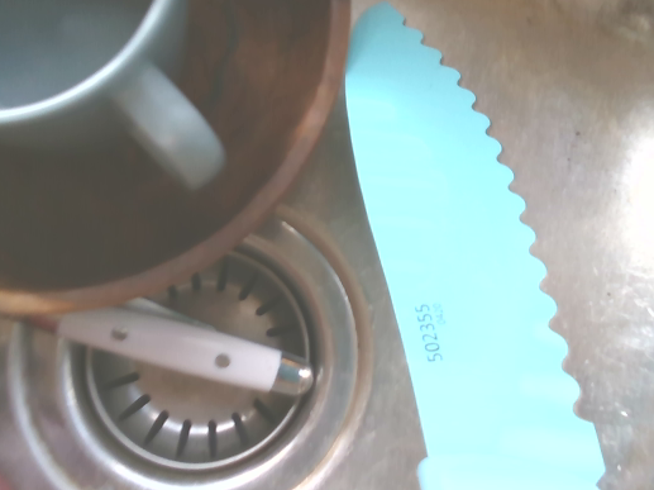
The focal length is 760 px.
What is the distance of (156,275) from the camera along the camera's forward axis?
8.24 inches

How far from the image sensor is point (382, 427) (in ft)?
0.875

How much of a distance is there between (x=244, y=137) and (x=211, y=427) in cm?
10.5

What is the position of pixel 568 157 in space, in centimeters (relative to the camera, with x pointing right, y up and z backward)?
(8.8, 3.2, -28.0)

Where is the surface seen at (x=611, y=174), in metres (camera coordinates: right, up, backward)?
(0.103, 0.026, -0.280)

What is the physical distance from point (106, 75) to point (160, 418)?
143 millimetres

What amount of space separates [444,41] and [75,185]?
0.140m

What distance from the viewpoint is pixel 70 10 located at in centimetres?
23.8

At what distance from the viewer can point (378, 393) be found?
0.268 metres

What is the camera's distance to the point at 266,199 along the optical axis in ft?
0.703

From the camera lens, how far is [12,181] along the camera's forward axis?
0.239 metres

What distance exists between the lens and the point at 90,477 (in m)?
0.253

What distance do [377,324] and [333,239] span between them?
34 millimetres

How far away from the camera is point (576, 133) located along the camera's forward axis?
0.921 feet

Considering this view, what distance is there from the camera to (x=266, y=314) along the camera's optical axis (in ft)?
0.918

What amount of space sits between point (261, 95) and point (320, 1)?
0.036 meters

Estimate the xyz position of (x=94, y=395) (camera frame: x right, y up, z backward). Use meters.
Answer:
(-0.079, -0.051, -0.263)

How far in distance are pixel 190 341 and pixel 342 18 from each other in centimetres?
11.2
